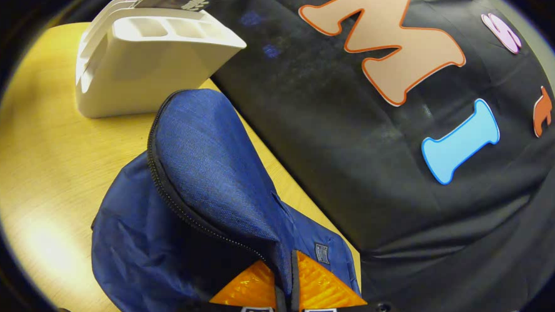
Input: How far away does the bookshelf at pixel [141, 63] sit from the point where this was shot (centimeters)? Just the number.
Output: 16.1
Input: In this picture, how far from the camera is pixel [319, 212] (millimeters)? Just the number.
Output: 508
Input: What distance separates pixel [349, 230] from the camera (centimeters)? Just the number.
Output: 51.4
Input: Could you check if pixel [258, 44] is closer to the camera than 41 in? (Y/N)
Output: Y.
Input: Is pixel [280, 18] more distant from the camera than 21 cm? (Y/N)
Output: Y.
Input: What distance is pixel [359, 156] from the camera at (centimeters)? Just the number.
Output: 44.9
